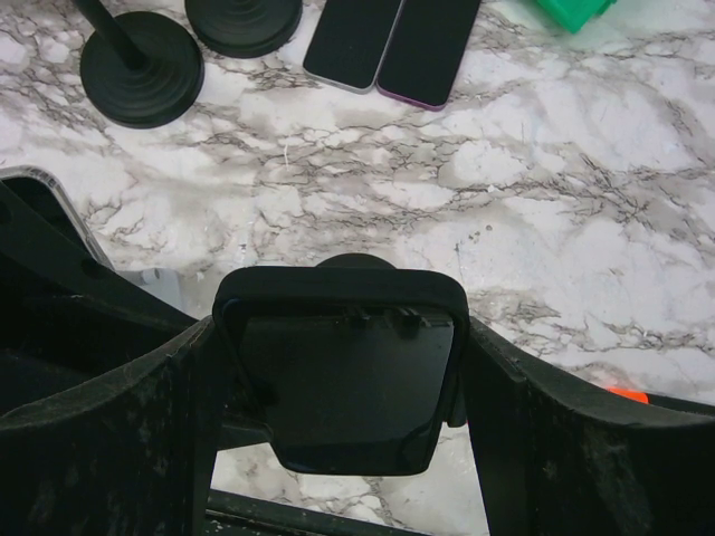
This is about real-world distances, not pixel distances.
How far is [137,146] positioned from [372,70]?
231 mm

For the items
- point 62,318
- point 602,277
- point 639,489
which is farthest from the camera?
point 602,277

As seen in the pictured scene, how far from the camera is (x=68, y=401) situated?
78 millimetres

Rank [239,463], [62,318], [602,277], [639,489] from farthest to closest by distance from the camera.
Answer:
[602,277] > [239,463] > [62,318] > [639,489]

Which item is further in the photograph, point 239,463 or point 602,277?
point 602,277

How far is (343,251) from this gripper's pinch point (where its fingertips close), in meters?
0.251

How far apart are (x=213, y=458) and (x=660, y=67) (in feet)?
1.697

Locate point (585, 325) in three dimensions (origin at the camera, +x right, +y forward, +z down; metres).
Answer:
(0.203, 0.393, 0.049)

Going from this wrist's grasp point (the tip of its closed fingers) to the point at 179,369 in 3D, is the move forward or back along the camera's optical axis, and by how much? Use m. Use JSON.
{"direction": "back", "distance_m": 0.047}

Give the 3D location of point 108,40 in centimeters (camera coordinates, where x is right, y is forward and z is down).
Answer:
(-21.0, 36.1, -19.3)

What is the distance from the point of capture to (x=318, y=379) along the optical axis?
14.6cm

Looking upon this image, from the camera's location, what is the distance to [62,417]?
0.068 metres

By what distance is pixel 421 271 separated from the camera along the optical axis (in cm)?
12.0

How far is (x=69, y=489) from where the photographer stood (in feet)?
0.212

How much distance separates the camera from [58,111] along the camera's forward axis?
41.0 cm

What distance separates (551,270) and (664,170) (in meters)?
0.150

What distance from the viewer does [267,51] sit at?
0.417m

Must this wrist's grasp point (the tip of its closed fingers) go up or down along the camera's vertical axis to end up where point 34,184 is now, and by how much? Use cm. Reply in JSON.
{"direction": "up", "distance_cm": 6.6}

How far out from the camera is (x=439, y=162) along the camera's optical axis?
0.409 metres

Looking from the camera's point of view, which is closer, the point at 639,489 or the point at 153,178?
the point at 639,489

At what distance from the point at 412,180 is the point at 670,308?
26.4 centimetres

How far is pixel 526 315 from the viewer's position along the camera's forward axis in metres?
0.393

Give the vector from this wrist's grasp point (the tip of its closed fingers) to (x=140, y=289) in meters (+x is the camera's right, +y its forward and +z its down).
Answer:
(-0.077, 0.015, -0.012)

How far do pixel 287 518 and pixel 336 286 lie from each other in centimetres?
33.1

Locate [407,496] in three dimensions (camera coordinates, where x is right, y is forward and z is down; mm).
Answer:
(40, 373, 193)

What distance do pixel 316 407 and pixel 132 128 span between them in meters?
0.367
